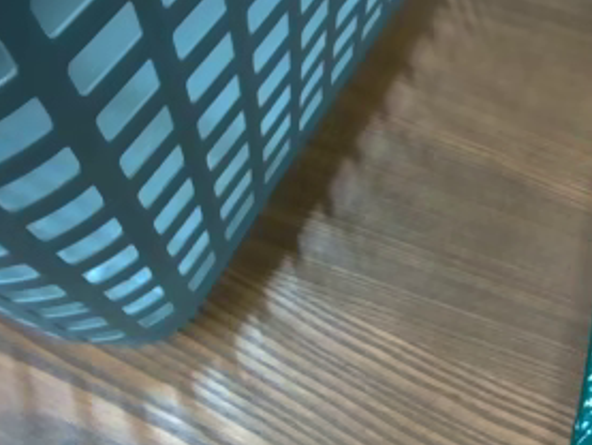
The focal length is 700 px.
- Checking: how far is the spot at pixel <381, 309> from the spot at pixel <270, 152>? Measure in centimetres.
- approx. 10.4 centimetres
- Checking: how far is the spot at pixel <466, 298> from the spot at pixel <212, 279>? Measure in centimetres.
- approx. 13.6 centimetres
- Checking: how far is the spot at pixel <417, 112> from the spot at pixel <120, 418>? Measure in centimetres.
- approx. 24.5 centimetres
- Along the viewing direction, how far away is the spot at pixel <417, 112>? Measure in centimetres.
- approx. 43.8 centimetres
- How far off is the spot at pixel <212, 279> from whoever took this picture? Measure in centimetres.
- approx. 36.4 centimetres
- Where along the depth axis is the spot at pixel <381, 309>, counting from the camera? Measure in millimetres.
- approx. 379 millimetres
